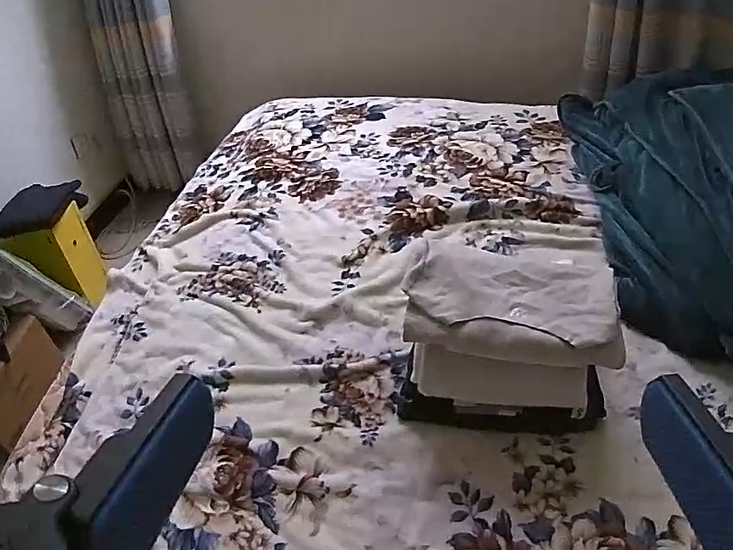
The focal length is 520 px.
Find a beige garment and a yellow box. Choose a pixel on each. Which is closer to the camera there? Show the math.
Beige garment: at (539, 305), depth ≈ 63.8 cm
Yellow box: at (64, 250), depth ≈ 125.6 cm
Compare the depths: 63.8 < 125.6
Closer to the camera: beige garment
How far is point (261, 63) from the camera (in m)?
1.70
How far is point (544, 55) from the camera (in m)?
1.50
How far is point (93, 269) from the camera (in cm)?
139.7
